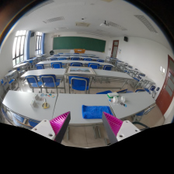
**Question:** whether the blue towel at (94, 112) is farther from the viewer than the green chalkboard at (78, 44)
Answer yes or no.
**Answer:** no

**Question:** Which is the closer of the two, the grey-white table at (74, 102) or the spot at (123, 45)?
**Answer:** the grey-white table at (74, 102)

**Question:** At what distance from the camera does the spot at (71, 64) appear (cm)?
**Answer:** 195.4 centimetres

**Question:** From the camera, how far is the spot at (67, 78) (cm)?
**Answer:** 269.5 centimetres

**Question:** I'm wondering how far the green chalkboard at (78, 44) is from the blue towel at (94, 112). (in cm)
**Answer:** 706.6 centimetres

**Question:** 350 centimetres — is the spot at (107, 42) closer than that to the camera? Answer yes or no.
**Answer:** no

